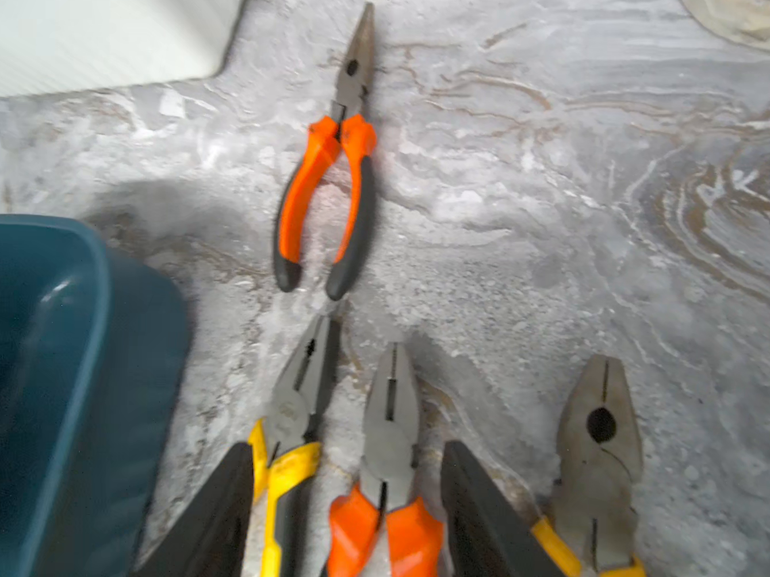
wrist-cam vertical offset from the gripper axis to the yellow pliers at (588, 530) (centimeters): down by 4.5
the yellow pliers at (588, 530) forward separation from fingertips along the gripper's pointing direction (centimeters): 1.2
